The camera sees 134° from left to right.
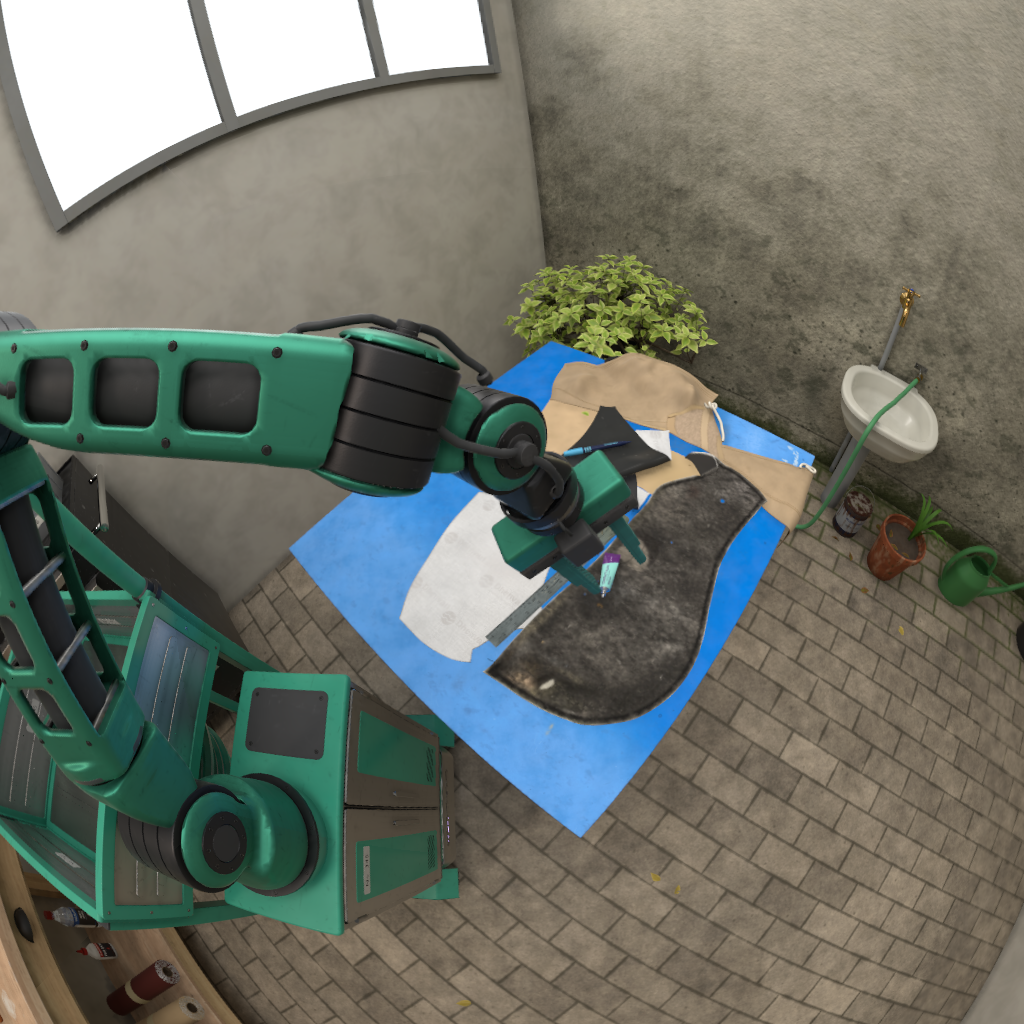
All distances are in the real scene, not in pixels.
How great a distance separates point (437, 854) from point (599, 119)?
2.473m

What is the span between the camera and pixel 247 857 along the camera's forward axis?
1.005 ft

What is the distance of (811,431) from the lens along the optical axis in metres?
1.607

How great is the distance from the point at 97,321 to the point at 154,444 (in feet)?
4.021

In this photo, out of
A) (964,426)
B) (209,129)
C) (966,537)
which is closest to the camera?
(209,129)

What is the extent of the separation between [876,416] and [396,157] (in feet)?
5.971

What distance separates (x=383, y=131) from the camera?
106.2cm

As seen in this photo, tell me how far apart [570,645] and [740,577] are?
309 millimetres

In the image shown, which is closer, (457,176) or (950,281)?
(950,281)

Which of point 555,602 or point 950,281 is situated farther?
point 950,281

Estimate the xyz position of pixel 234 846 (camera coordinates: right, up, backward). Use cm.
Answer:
(-28.5, -34.4, -29.2)

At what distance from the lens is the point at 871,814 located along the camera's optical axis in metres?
0.805

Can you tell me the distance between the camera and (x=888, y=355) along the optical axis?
1111mm

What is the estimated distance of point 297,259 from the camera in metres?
1.148

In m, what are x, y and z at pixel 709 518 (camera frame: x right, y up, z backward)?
(0.356, -0.012, -0.734)

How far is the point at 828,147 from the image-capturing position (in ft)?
2.576

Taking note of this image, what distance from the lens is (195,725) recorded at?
474mm

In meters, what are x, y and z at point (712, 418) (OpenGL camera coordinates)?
(0.445, 0.208, -0.888)

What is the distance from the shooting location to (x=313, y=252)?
117.5 cm

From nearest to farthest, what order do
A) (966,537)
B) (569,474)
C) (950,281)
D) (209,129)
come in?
(569,474) < (209,129) < (950,281) < (966,537)

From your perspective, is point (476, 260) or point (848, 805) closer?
point (848, 805)

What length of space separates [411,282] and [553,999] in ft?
8.120

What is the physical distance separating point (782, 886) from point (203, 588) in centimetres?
219.7
